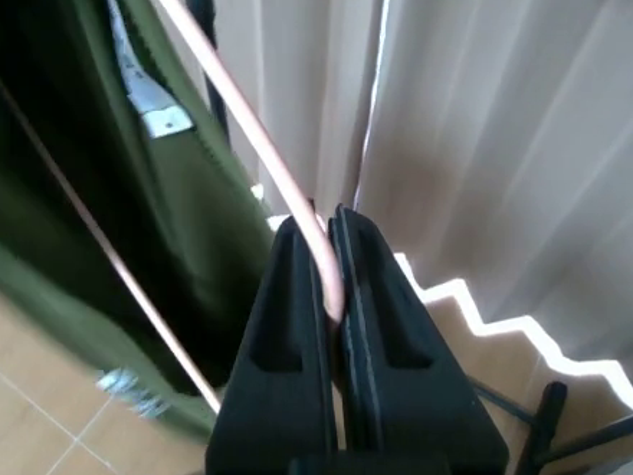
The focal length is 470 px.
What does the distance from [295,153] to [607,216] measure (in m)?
0.600

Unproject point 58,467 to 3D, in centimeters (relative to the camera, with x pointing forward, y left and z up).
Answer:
(103.2, 59.1, -52.6)

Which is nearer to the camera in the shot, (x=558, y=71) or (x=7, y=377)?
(x=558, y=71)

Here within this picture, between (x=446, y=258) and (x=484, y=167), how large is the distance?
307 mm

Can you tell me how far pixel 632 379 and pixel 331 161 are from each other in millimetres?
828

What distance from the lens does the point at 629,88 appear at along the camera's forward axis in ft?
2.032

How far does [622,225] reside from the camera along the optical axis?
78.5 centimetres

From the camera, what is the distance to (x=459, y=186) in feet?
2.938

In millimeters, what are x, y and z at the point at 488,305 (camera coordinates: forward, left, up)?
(1160, -416, -166)

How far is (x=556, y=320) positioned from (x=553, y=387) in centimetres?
14.9

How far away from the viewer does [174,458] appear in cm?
104.8

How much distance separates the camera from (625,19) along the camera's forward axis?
1.846 feet

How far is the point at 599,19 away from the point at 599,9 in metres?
0.012

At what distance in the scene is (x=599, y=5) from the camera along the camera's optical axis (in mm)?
564

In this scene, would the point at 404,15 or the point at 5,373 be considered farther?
the point at 5,373

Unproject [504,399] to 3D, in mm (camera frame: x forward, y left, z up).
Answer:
(1052, -413, -358)

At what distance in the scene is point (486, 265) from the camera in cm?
104.0

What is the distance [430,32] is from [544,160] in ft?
0.892

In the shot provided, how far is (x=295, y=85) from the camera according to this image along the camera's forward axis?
2.870ft

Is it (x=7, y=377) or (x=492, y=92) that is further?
(x=7, y=377)

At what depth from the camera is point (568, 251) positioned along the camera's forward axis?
88.5cm
